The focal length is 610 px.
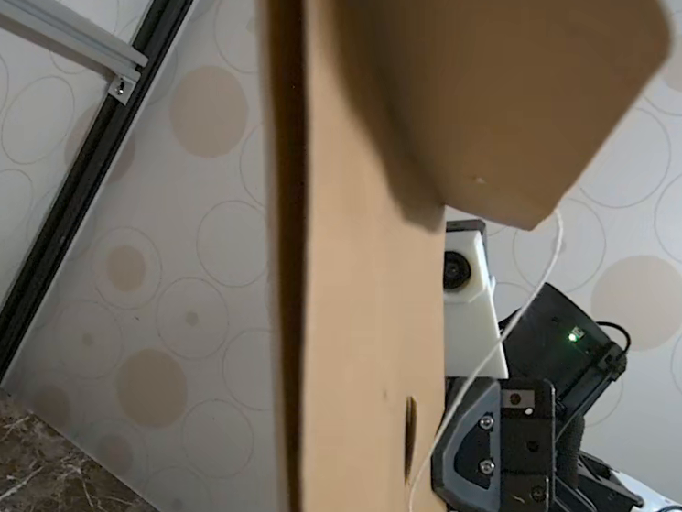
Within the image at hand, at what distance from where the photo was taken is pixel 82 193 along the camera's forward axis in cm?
83.0

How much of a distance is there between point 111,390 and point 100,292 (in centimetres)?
12.9

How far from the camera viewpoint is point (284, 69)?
6.5 cm

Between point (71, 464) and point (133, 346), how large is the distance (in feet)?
0.552

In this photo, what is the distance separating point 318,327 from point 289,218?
0.013 m

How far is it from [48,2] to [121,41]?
122mm

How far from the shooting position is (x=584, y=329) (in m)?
0.383

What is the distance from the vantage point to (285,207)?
0.067 metres

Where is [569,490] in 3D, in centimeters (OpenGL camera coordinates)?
(14.6, -14.1, -37.7)

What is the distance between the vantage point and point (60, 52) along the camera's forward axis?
0.709 m

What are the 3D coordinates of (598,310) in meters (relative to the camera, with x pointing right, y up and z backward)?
(0.308, -0.065, -0.737)

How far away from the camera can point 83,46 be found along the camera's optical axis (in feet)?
2.270

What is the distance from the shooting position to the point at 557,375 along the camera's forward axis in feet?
1.245

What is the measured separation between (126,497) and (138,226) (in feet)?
1.100

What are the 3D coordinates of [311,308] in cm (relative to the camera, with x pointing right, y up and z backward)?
(-0.3, -0.6, -6.9)

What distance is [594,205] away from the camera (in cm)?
73.9

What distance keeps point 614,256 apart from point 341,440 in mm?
728

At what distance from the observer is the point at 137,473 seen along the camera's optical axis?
84.3 cm
